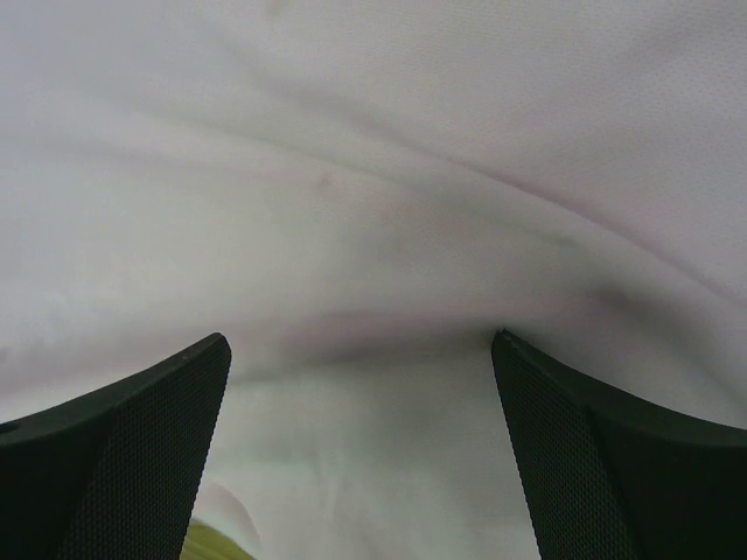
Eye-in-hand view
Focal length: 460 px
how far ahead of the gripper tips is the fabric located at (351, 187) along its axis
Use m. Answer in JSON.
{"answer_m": 0.051}
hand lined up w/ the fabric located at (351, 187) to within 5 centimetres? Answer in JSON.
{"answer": true}
